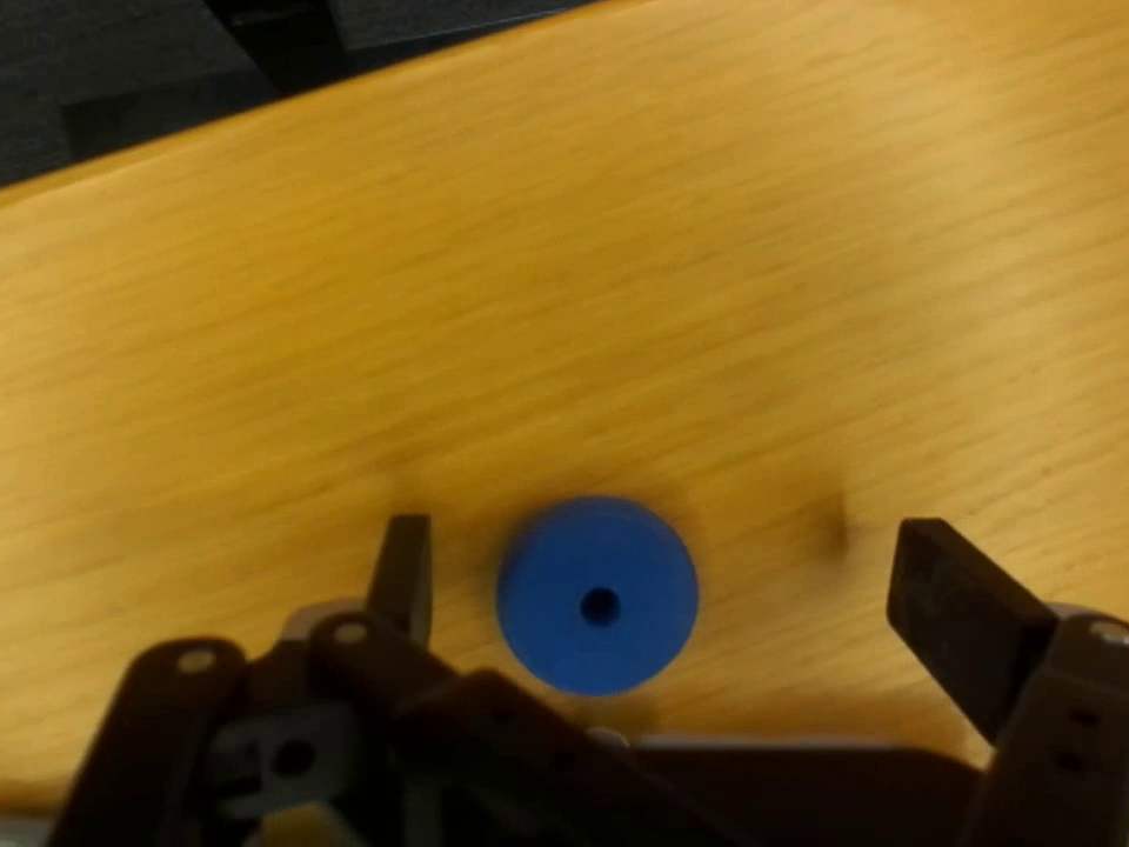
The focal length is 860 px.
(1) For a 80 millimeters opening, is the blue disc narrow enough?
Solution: Yes
